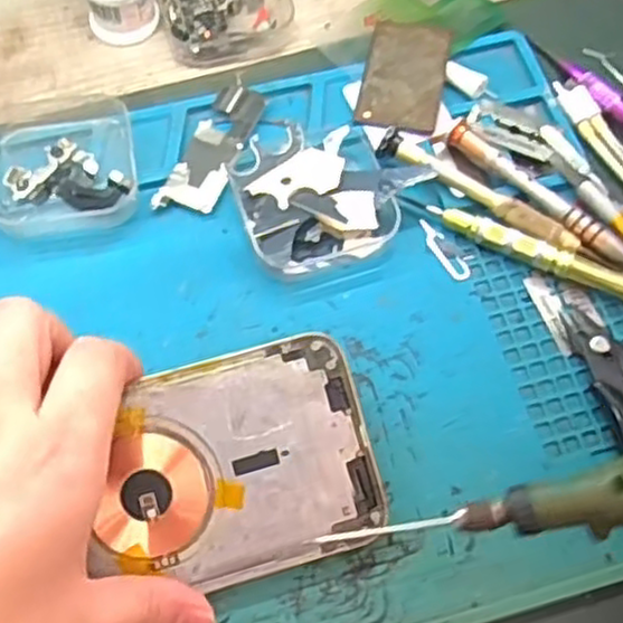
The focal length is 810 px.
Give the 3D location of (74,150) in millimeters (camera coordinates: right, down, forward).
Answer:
(-104, -70, 354)

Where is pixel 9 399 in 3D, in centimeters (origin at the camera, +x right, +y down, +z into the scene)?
(-9.1, 2.7, 24.1)

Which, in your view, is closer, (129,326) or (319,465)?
(319,465)

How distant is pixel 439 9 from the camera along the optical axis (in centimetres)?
40.3

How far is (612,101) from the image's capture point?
0.38 m

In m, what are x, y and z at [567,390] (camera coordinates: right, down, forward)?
(0.100, 0.031, 0.324)

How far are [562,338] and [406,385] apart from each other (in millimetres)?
66

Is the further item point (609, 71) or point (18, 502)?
point (609, 71)

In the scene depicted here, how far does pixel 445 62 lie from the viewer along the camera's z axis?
383 millimetres

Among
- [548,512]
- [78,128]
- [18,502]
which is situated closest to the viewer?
[18,502]

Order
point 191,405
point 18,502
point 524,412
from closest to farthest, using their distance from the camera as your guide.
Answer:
point 18,502 < point 191,405 < point 524,412

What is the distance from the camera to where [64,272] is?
1.109 feet

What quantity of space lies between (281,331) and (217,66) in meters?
0.15

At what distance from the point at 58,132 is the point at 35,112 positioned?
0.03 m

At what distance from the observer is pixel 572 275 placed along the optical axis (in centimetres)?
33.8

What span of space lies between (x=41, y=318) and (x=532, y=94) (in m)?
0.25

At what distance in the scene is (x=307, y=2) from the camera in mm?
411

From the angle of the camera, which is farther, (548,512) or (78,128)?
(78,128)

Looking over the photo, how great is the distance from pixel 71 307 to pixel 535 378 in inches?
7.48

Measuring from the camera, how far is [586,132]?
377 mm

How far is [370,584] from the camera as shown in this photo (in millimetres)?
288

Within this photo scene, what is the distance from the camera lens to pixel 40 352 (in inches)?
10.24
